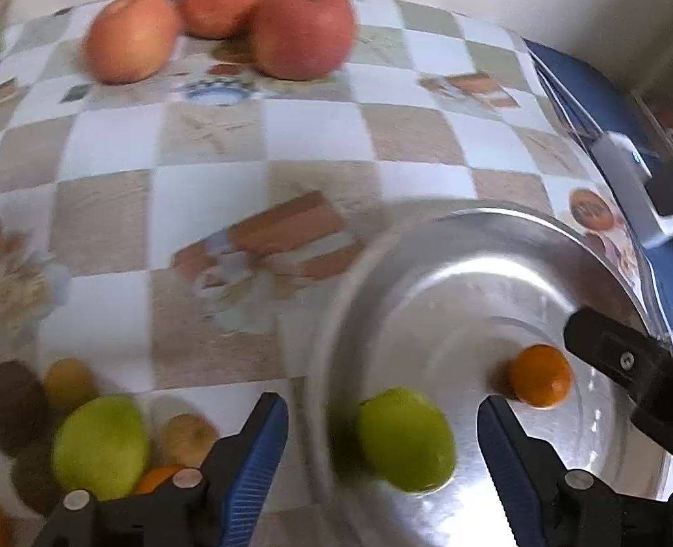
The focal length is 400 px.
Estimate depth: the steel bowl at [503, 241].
Around 0.223 metres
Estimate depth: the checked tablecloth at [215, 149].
Around 0.224 metres
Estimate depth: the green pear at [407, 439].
Around 0.151 metres
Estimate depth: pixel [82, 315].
Around 0.175 metres
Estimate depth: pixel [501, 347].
Around 0.213 metres
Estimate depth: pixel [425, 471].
Around 0.148 metres
